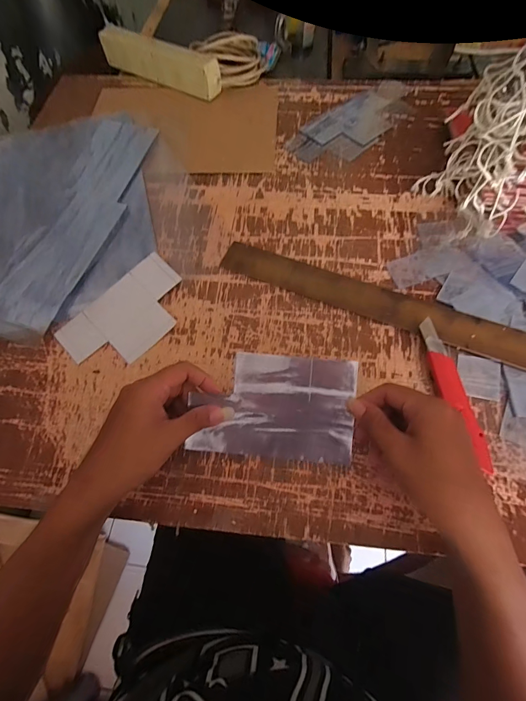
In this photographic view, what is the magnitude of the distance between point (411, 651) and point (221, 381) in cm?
45.4

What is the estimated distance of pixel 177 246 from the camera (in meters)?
0.49

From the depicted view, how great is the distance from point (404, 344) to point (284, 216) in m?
0.26

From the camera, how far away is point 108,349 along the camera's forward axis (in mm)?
425

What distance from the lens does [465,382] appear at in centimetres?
38.8

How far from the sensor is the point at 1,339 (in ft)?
1.42

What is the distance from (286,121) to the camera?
1.952ft

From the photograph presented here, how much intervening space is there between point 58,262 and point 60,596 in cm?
39.2

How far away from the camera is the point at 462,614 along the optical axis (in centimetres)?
27.8

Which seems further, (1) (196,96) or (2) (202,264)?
(1) (196,96)

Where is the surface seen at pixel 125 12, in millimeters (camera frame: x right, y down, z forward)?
(-605, -1494, 1485)

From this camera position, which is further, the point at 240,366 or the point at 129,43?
the point at 129,43

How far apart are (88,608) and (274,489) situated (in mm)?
1108

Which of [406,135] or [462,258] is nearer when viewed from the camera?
[462,258]

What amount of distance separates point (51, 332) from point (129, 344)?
0.10 metres

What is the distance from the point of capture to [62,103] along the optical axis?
0.62 meters

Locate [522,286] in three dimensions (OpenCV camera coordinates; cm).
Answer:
(32.5, -8.0, 42.1)

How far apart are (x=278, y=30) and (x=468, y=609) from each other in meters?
0.93

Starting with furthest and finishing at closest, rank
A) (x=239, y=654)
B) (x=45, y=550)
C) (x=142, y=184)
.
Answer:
(x=142, y=184)
(x=239, y=654)
(x=45, y=550)

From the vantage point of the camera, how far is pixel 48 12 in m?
1.05

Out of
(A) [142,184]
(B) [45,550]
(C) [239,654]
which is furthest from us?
(A) [142,184]

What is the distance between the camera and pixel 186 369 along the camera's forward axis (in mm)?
332

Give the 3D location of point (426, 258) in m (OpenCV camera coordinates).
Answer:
(0.224, -0.126, 0.460)
